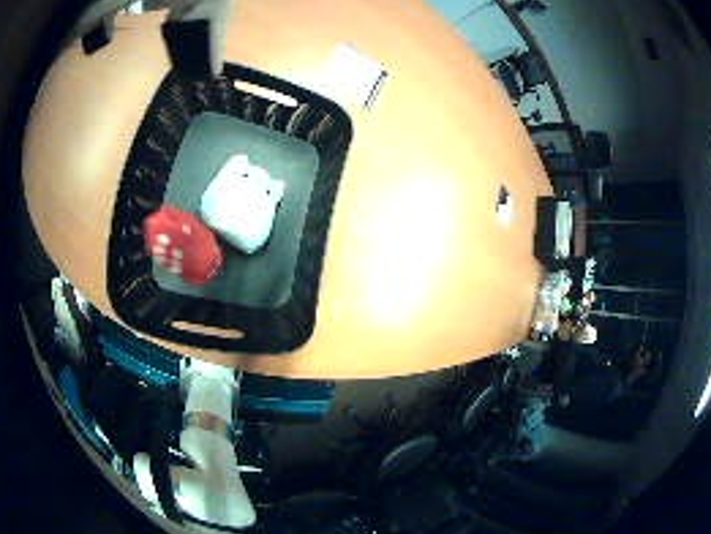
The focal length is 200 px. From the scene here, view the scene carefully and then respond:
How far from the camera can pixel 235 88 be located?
20.9cm

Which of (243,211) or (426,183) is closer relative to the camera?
(243,211)

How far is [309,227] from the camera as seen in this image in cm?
34.9

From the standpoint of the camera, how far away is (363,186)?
42.8cm

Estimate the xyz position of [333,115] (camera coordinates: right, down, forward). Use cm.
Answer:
(-4.0, -22.8, 25.8)

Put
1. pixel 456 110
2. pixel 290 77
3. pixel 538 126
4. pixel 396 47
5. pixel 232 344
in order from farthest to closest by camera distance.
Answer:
1. pixel 538 126
2. pixel 456 110
3. pixel 396 47
4. pixel 290 77
5. pixel 232 344

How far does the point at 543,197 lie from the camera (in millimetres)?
908

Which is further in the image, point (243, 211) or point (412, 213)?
point (412, 213)

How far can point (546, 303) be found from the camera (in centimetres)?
104.9

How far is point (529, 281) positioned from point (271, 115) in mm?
1485

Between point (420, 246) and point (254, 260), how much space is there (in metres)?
0.402

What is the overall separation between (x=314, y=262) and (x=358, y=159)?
0.264 m

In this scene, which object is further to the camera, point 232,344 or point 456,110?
point 456,110

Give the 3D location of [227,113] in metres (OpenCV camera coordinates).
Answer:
(-0.245, -0.262, 0.268)

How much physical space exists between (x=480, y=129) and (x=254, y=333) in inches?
37.70

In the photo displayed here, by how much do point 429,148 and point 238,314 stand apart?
1.992 feet

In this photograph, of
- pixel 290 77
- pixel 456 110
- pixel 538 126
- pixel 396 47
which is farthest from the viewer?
pixel 538 126

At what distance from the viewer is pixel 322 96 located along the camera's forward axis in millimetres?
222

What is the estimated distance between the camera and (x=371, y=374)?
20.72 inches

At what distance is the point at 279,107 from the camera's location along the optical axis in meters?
0.255

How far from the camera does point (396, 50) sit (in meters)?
0.382

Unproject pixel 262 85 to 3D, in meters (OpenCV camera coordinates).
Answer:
(-0.145, -0.250, 0.207)

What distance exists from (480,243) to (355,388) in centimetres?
138.4
